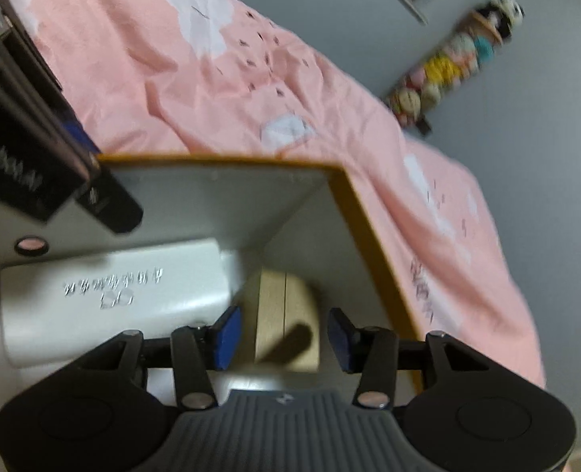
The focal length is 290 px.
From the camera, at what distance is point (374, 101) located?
1.538 feet

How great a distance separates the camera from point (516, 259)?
1.38 m

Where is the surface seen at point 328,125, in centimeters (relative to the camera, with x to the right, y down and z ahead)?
(5.4, -15.6, 40.4)

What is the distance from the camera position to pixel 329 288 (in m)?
0.19

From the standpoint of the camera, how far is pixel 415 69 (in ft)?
5.26

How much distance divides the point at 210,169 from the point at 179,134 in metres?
0.13

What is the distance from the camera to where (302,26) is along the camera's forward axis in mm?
1194

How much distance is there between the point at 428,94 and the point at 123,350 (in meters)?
2.04

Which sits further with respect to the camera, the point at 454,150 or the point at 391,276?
the point at 454,150

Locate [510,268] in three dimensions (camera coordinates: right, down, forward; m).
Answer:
(1.298, 0.182, 1.407)

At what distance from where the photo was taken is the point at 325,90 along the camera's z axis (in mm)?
439

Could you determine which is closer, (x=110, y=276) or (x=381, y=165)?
(x=110, y=276)

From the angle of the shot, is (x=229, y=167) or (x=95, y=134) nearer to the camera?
(x=229, y=167)

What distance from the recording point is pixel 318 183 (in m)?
0.18

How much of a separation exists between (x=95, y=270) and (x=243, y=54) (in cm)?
34.6

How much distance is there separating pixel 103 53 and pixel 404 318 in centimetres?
29.7

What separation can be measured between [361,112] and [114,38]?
36.6cm

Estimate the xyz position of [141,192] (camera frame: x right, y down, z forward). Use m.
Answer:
(-0.069, -0.021, 0.126)

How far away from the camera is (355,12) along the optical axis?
3.869 ft

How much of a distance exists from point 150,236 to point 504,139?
1.92 metres

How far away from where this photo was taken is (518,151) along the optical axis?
1328 mm

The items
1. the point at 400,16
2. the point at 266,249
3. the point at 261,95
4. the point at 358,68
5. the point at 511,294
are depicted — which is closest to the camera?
the point at 266,249

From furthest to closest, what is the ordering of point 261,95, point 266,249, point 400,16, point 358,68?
point 358,68 > point 400,16 > point 261,95 > point 266,249
